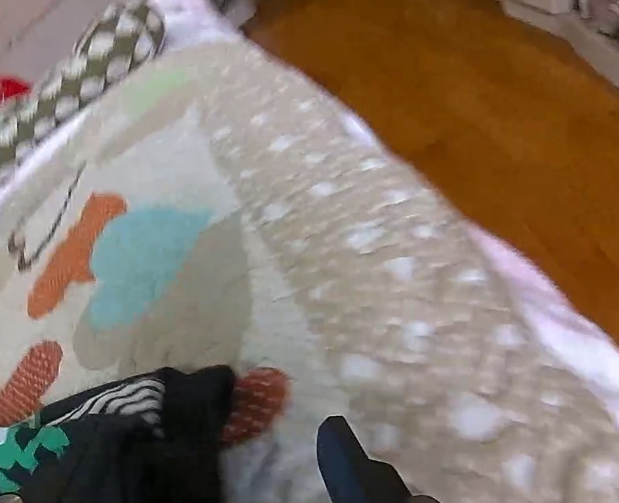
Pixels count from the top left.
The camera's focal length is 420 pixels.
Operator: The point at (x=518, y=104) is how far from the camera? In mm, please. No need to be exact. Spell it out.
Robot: One thousand eight millimetres.
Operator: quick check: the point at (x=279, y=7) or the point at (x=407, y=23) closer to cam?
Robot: The point at (x=407, y=23).
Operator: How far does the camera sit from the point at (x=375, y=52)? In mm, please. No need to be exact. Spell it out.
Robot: One thousand four hundred thirty-five millimetres.
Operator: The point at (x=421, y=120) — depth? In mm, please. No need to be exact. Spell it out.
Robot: One thousand one hundred fourteen millimetres.
